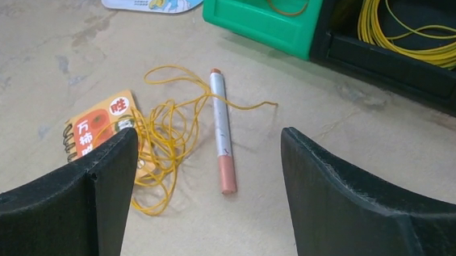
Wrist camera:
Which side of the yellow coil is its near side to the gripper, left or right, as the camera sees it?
Left.
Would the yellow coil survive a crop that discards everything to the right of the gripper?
No.
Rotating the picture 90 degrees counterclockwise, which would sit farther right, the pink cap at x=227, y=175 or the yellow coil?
The pink cap.
